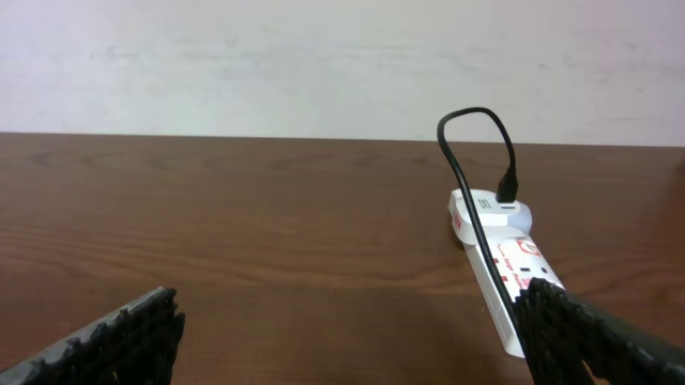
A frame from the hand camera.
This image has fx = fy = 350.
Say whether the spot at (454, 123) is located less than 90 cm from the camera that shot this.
Yes

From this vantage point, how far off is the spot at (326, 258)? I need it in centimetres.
35.1 cm

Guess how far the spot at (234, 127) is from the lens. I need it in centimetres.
61.8 cm

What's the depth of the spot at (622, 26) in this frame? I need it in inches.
19.8 in

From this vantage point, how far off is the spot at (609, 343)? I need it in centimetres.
6.0 cm

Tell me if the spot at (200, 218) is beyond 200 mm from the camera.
Yes

